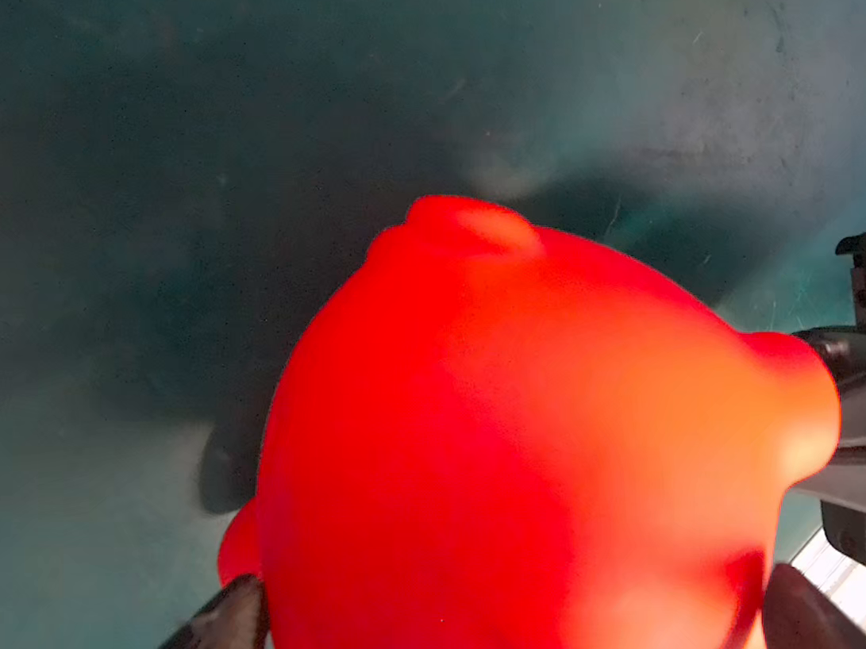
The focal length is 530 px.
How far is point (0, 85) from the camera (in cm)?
9.9
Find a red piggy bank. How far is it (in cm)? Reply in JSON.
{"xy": [539, 449], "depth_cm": 8.0}
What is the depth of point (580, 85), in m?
0.160
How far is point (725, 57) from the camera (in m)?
0.185
